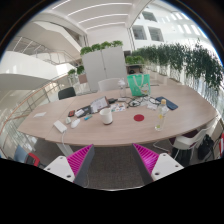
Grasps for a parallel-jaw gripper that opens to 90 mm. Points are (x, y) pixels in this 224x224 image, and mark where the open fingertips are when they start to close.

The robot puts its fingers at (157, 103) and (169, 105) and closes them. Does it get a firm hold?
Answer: Yes

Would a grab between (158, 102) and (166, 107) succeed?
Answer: Yes

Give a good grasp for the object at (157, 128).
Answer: [[158, 103], [168, 107]]

